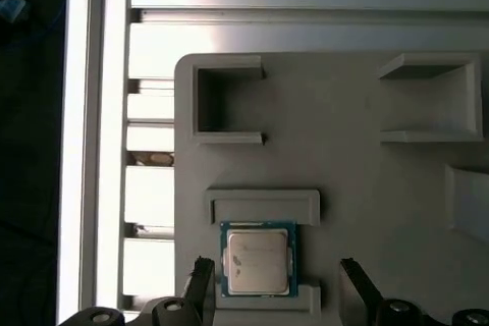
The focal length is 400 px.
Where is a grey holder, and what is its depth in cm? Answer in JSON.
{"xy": [431, 87], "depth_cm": 20.8}
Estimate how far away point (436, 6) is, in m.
0.22
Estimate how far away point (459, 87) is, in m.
0.18
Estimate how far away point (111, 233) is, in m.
0.22
